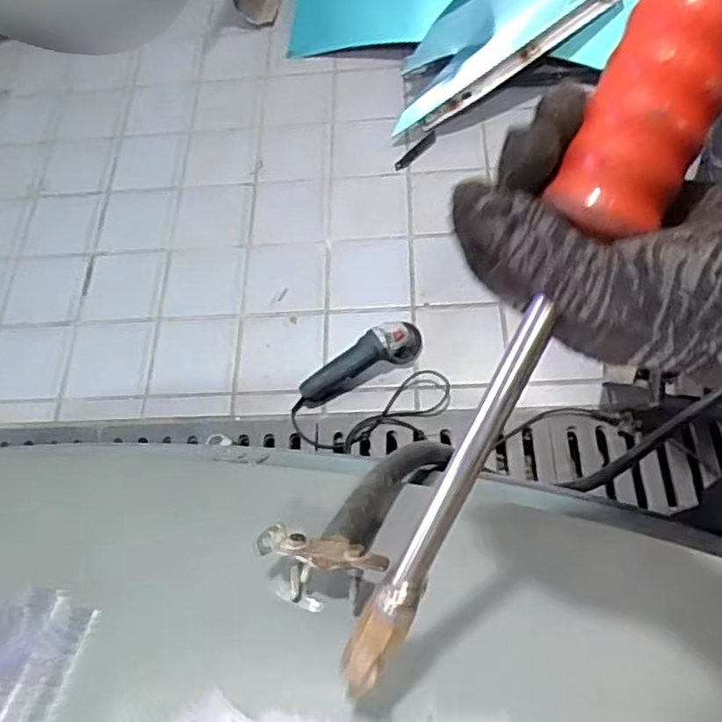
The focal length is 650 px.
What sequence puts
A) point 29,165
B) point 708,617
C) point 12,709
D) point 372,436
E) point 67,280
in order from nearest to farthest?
1. point 12,709
2. point 708,617
3. point 372,436
4. point 67,280
5. point 29,165

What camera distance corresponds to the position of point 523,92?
1.76 m

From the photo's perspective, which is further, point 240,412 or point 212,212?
point 212,212

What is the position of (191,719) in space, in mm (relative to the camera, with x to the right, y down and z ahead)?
(-94, 199, 361)

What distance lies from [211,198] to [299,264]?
30.7 cm

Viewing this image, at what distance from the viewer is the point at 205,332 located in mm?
1528

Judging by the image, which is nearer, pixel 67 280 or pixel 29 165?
pixel 67 280

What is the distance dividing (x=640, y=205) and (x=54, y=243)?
1776 mm

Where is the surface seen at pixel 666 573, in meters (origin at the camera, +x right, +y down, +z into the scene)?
(0.205, 0.143, 0.436)

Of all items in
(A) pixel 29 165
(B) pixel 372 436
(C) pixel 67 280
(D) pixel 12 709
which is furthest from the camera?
(A) pixel 29 165

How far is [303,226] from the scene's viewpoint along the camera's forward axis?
1727mm

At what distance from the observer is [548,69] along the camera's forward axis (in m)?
1.75

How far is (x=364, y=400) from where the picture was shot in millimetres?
1442

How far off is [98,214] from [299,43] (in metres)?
0.76

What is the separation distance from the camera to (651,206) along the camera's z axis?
246 millimetres

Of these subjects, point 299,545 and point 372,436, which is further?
point 372,436

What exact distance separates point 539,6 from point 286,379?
3.836 ft

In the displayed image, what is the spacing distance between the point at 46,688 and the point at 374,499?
0.736 feet

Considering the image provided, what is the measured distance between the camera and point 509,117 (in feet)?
5.80

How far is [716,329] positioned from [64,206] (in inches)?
73.91

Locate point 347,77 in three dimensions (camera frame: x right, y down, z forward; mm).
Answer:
(-41, -844, 1935)

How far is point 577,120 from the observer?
255 millimetres

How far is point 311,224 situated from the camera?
1729mm
